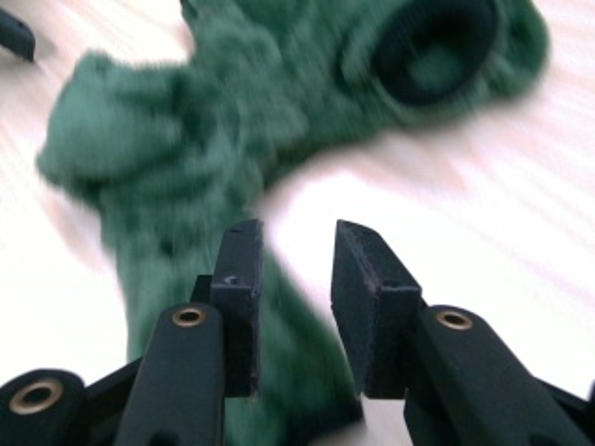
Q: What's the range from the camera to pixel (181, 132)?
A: 0.159 m
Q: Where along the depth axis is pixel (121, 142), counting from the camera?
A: 0.148 m
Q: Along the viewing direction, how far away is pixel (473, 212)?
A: 0.171 m
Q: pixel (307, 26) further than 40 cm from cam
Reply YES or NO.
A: NO
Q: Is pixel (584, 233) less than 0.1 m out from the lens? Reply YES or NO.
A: NO
